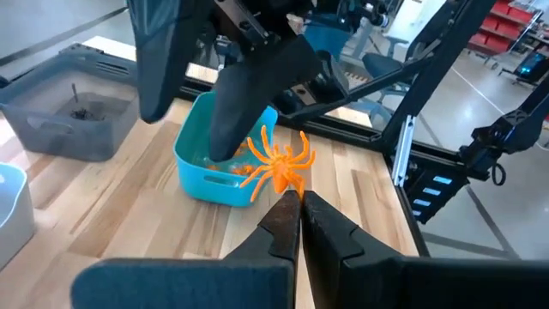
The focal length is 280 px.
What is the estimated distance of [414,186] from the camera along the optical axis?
0.70m

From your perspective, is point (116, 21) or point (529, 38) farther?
point (529, 38)

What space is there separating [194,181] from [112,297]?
1.178ft

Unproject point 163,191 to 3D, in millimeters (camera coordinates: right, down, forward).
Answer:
(-168, 52, 413)

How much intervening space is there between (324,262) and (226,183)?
12.52 inches

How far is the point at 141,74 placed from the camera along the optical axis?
10.8 cm

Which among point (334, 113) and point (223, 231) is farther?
point (334, 113)

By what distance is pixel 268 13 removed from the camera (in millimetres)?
152

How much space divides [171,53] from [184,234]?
31.4 cm

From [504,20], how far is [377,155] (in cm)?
557.0

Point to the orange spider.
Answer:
[276, 160]

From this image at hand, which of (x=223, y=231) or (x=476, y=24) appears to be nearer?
(x=223, y=231)

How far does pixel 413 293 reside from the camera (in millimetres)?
36

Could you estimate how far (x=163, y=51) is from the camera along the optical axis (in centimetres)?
10.4

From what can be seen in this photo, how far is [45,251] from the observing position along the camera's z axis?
308 mm

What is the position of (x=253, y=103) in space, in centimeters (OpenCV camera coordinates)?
(-1.1, -2.6, 13.4)

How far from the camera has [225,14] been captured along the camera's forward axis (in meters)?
0.15

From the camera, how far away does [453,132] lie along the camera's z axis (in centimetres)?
288.2
